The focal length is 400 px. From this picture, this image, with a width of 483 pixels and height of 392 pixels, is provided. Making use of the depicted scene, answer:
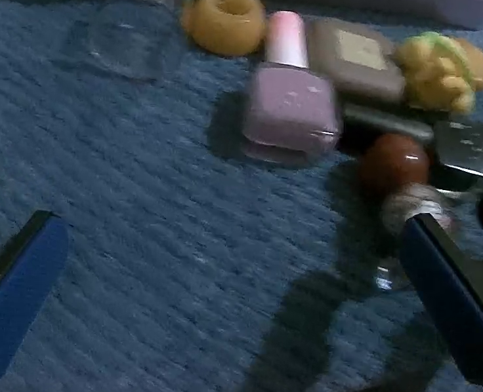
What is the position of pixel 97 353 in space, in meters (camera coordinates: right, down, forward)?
(-0.041, 0.048, 0.107)

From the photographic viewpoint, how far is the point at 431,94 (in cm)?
16.3

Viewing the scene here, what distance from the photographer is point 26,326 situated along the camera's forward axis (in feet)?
0.280

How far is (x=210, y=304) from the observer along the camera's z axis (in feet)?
0.400

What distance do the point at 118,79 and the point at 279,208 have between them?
82 mm

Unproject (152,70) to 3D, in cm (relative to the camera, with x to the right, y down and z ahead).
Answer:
(-3.7, -5.1, 16.0)

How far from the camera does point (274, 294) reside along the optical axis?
128mm

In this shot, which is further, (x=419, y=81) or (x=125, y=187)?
(x=419, y=81)

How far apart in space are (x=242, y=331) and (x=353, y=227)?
0.185 ft

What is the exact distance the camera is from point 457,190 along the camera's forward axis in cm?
15.4

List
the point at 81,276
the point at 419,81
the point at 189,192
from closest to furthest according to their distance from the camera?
the point at 81,276 < the point at 189,192 < the point at 419,81

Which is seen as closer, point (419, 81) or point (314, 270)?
point (314, 270)

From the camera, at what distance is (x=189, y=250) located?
12.8 centimetres

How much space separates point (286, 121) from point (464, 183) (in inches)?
3.17

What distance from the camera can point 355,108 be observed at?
0.505 feet

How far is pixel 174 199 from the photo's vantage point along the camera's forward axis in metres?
0.136

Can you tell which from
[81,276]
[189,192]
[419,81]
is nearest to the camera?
[81,276]

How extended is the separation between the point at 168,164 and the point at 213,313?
0.054m

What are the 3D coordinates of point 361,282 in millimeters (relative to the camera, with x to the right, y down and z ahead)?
(41, 32, 136)

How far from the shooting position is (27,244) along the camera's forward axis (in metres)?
0.089

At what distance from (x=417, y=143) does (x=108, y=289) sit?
127mm

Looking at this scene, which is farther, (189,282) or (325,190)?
(325,190)

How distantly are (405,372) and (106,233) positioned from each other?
10.9cm
